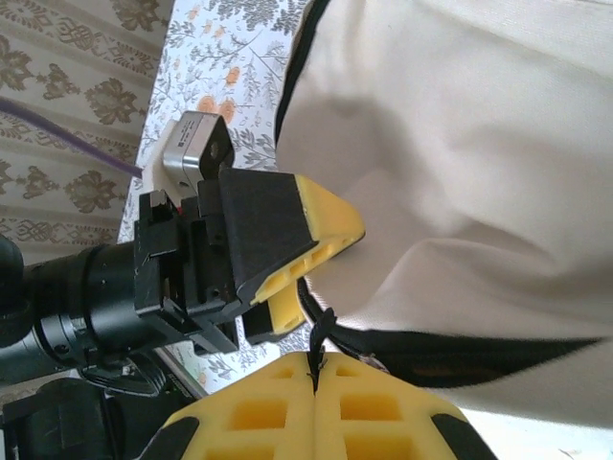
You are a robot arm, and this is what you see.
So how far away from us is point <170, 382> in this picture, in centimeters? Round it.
40
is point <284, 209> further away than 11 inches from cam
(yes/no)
No.
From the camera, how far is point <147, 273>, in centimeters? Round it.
14
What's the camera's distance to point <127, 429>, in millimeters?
340
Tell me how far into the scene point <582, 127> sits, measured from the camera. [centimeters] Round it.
14
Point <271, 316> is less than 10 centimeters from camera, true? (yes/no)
No.
